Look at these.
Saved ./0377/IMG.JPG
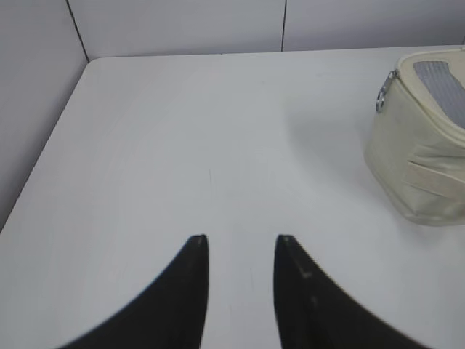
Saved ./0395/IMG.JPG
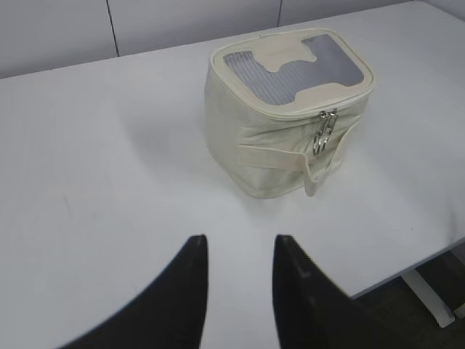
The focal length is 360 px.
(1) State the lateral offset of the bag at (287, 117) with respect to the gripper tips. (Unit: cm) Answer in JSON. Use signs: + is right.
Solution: {"right_cm": 5.1}
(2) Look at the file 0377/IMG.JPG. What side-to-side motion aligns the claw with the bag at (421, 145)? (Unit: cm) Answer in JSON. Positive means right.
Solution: {"right_cm": 17.8}
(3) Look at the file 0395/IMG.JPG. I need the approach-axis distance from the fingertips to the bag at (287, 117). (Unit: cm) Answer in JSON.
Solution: {"value_cm": 25.6}
